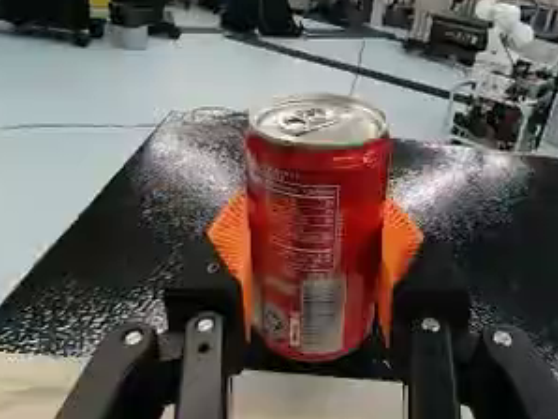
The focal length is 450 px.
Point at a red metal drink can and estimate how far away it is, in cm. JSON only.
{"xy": [319, 236], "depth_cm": 16.9}
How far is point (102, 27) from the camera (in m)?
4.179
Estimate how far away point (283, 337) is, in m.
0.187
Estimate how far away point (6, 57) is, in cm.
328.1
